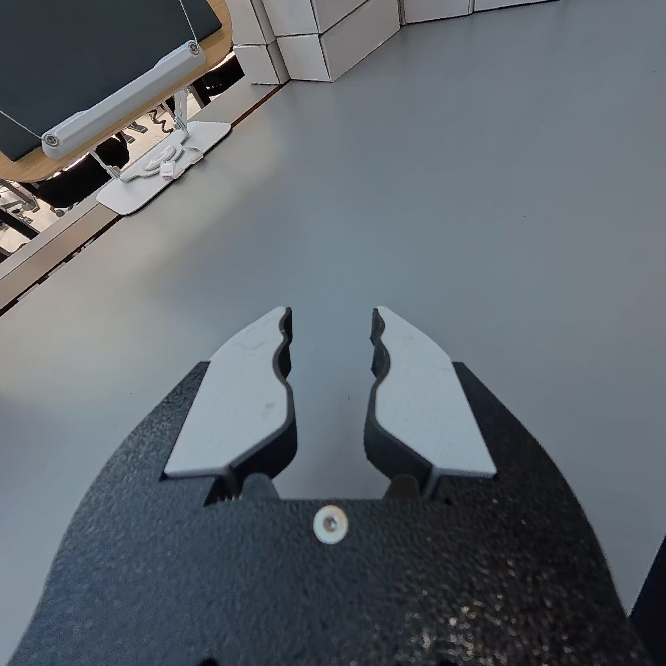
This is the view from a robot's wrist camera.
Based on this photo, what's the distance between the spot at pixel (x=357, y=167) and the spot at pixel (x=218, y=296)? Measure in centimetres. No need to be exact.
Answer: About 19 cm apart.
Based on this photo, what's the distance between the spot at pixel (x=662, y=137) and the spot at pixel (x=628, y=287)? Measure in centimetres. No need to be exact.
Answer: About 14 cm apart.
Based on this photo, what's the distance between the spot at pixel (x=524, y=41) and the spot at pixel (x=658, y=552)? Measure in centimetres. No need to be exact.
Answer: About 47 cm apart.
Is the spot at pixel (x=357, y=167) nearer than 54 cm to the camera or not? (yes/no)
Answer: Yes.
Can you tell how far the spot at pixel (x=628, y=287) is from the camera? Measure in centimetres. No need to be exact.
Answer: Looks like 15 cm.
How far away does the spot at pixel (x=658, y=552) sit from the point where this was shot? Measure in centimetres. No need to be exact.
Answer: It's roughly 10 cm from the lens.
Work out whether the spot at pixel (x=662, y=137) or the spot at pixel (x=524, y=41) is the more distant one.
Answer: Looks like the spot at pixel (x=524, y=41).
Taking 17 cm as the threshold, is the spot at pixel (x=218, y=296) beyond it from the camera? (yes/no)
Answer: Yes.
